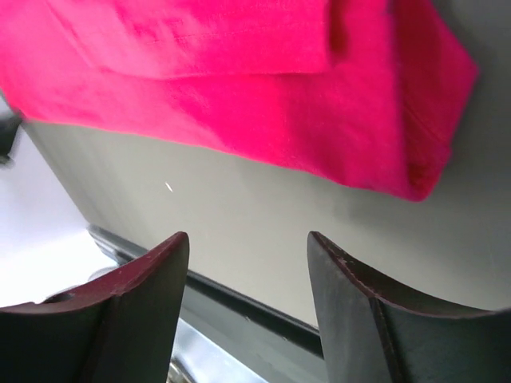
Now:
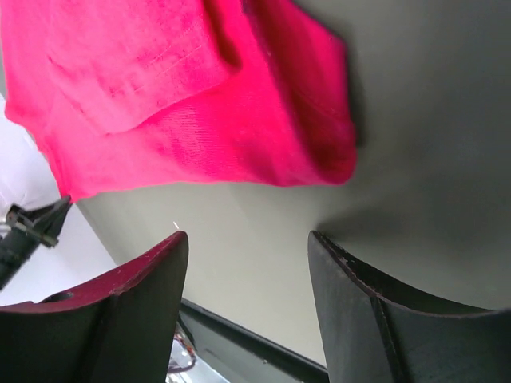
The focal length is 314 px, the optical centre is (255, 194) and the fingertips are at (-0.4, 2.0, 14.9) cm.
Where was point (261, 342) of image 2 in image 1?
[241, 300]
